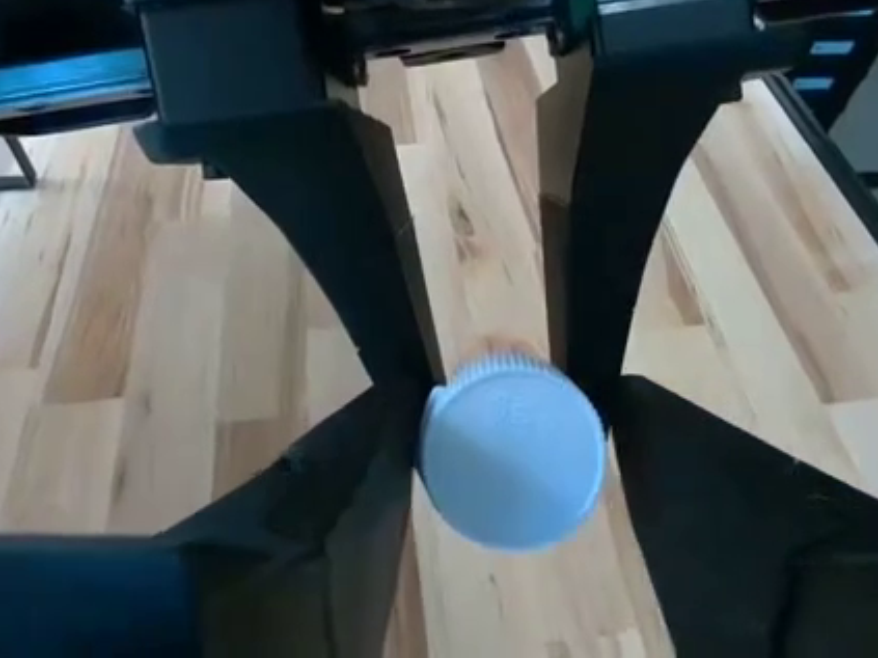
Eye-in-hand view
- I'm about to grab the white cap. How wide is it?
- 26 mm
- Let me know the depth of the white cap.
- 96 mm
